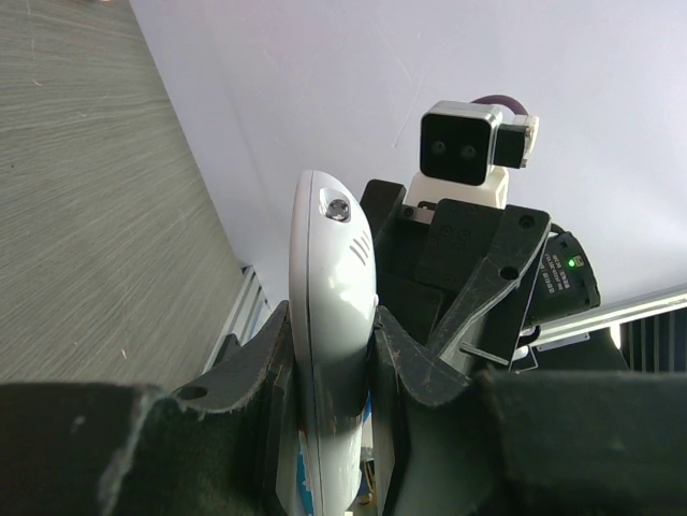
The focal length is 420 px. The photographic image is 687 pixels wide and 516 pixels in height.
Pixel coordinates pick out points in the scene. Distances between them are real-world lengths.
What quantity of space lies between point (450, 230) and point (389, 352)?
5.82 inches

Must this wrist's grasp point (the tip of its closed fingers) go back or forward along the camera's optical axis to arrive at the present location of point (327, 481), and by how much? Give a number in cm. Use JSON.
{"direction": "back", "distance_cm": 3.7}

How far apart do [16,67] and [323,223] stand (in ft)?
1.200

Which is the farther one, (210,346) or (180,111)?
(180,111)

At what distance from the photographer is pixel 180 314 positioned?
46.6 cm

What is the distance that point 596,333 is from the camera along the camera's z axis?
94.2cm

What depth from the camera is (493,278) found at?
18.9 centimetres

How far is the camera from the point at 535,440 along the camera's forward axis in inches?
1.22

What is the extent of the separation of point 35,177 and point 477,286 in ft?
1.055

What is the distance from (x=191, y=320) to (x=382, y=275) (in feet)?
1.068

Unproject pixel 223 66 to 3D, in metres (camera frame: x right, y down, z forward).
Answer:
(-0.178, -0.285, 0.615)

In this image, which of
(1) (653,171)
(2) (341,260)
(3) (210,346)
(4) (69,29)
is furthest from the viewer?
(1) (653,171)

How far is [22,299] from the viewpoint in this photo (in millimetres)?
270

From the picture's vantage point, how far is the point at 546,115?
66.6cm

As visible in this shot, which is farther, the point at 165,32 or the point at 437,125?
the point at 165,32

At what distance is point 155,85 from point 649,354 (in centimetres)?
310.3

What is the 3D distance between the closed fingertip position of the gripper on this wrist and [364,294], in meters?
0.055

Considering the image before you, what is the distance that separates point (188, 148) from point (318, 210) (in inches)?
23.44

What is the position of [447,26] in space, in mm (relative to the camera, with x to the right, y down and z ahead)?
(150, -341, 610)

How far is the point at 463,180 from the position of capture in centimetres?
24.7

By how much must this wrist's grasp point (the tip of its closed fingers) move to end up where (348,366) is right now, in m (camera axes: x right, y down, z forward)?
(0.004, 0.007, -0.049)

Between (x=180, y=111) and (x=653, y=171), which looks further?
(x=653, y=171)

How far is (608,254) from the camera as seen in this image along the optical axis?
2.529 ft

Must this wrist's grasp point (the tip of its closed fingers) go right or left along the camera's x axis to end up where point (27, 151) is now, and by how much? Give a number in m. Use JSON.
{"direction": "left", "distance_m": 0.231}

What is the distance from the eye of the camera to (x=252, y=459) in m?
0.062

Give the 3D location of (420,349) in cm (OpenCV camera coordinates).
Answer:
(1.8, 2.1, 9.9)

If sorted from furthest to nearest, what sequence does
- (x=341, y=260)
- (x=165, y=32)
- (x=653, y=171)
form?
(x=653, y=171) → (x=165, y=32) → (x=341, y=260)
